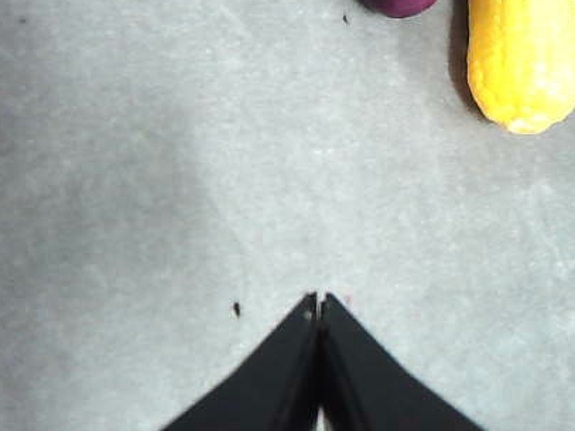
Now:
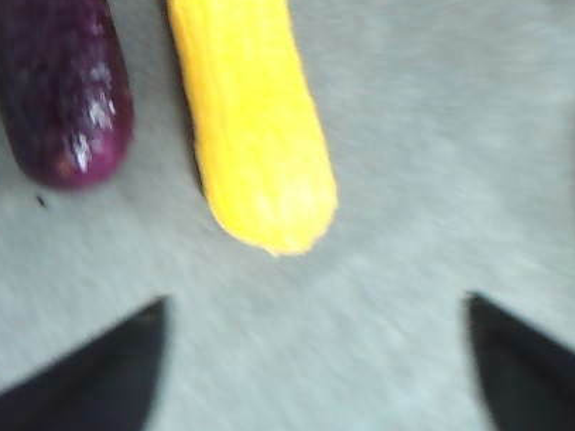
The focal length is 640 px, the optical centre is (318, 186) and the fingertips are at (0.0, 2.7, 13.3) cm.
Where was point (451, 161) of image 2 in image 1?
out of view
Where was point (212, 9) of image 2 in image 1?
out of view
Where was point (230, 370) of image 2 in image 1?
[439, 226]
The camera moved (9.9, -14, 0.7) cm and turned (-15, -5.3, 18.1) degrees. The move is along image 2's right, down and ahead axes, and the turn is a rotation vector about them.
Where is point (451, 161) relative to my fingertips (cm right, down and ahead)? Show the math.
Match in image 1: out of view, so can't triangulate
Depth ≈ 28.7 cm
Right of the camera = (x - centre x) * depth / focal length = (451 - 318) * 28.7 / 640 = 6.0 cm
Down from the camera = (y - centre y) * depth / focal length = (161 - 186) * 28.7 / 640 = -1.1 cm
From the fingertips = (right, down, depth) - fingertips = (6.0, -1.1, 28.7) - (0.0, 2.7, 13.3) = (6.0, -3.8, 15.4) cm
Between the fingers? no
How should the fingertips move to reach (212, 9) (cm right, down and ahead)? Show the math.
Match in image 1: out of view, so can't triangulate
Depth ≈ 22.3 cm
Right of the camera = (x - centre x) * depth / focal length = (212 - 318) * 22.3 / 640 = -3.7 cm
Down from the camera = (y - centre y) * depth / focal length = (9 - 186) * 22.3 / 640 = -6.2 cm
From the fingertips = (right, down, depth) - fingertips = (-3.7, -6.2, 22.3) - (0.0, 2.7, 13.3) = (-3.7, -8.9, 9.0) cm
Between the fingers? no
